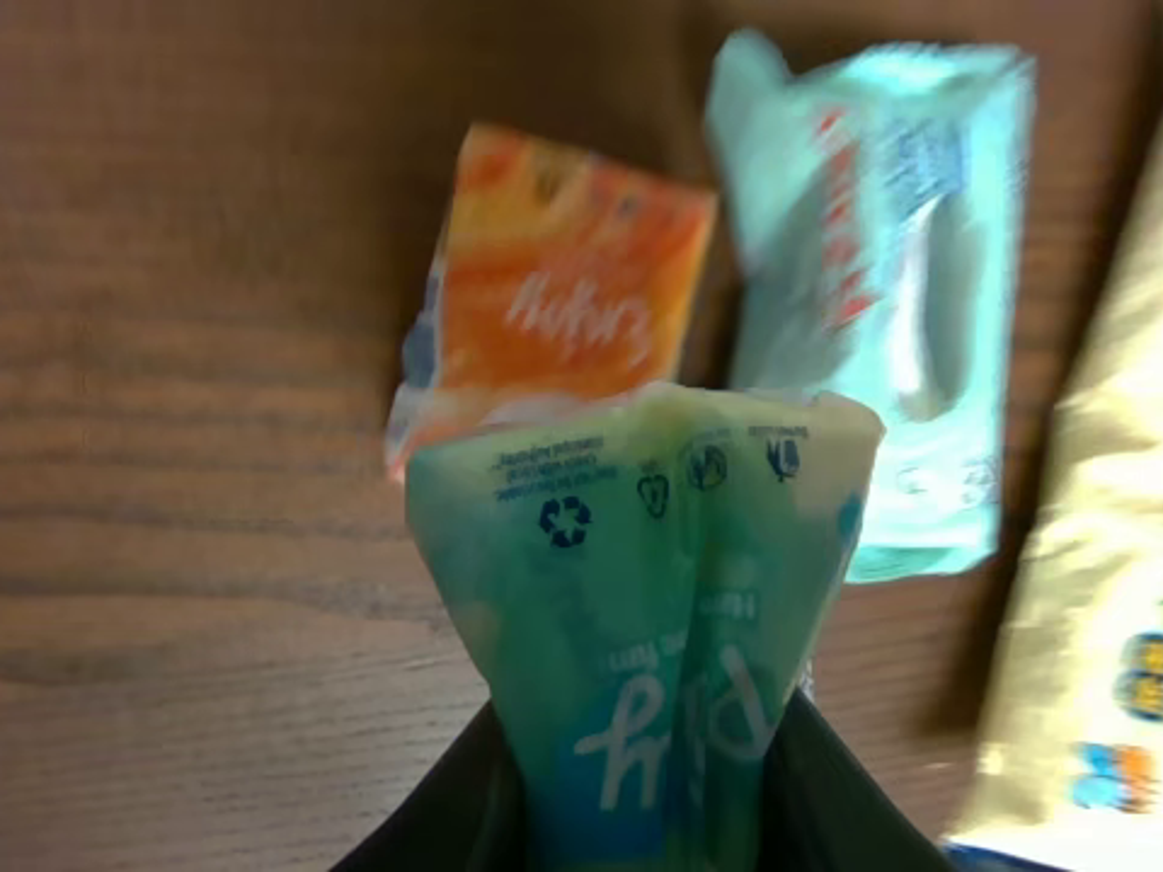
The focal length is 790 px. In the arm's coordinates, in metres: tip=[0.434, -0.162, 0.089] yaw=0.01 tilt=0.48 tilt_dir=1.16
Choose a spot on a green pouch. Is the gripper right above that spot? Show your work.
Green pouch: pixel (640, 582)
Where the gripper would land: (626, 716)
Error right in the image ≈ -0.004 m
Error up in the image ≈ 0.021 m
Image right, in the arm's axes = (cos(yaw), sin(yaw)) = (cos(0.01), sin(0.01)) = (1.000, 0.010)
Image up, in the arm's axes = (-sin(yaw), cos(yaw)) = (-0.010, 1.000)
Move = error right × image right + error up × image up = -0.004 × (1.000, 0.010) + 0.021 × (-0.010, 1.000) = (-0.004, 0.021) m
Goal = tip + move = (0.434, -0.162) + (-0.004, 0.021) = (0.430, -0.141) m
Distance to move = √((-0.004)² + 0.021²) = 0.021 m
Lined up (within 0.02 m)? 0.021 ≥ 0.02, so no
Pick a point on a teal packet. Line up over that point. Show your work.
Teal packet: pixel (895, 267)
Where the gripper would land: (626, 716)
Error right in the image ≈ 0.063 m
Error up in the image ≈ 0.066 m
Image right, in the arm's axes = (cos(yaw), sin(yaw)) = (cos(0.01), sin(0.01)) = (1.000, 0.010)
Image up, in the arm's axes = (-sin(yaw), cos(yaw)) = (-0.010, 1.000)
Move = error right × image right + error up × image up = 0.063 × (1.000, 0.010) + 0.066 × (-0.010, 1.000) = (0.062, 0.067) m
Goal = tip + move = (0.434, -0.162) + (0.062, 0.067) = (0.496, -0.095) m
Distance to move = √(0.062² + 0.067²) = 0.091 m
Lined up before moving (within 0.02 m)? 0.091 ≥ 0.02, so no
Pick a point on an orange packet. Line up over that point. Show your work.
Orange packet: pixel (563, 306)
Where the gripper would land: (626, 716)
Error right in the image ≈ 0.000 m
Error up in the image ≈ 0.057 m
Image right, in the arm's axes = (cos(yaw), sin(yaw)) = (cos(0.01), sin(0.01)) = (1.000, 0.010)
Image up, in the arm's axes = (-sin(yaw), cos(yaw)) = (-0.010, 1.000)
Move = error right × image right + error up × image up = 0.000 × (1.000, 0.010) + 0.057 × (-0.010, 1.000) = (-0.001, 0.057) m
Goal = tip + move = (0.434, -0.162) + (-0.001, 0.057) = (0.433, -0.105) m
Distance to move = √((-0.001)² + 0.057²) = 0.057 m
Lined up before moving (within 0.02 m)? 0.057 ≥ 0.02, so no
